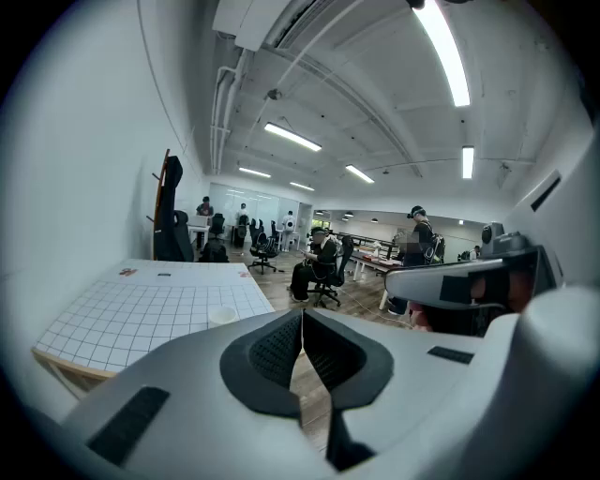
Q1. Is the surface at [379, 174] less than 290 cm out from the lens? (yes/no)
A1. no

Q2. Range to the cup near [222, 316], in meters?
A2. 0.456 m

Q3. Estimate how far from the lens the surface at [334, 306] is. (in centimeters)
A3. 208.3 cm

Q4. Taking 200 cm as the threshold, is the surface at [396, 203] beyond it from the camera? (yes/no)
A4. yes

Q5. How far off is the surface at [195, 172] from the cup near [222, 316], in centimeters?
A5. 402.3 cm

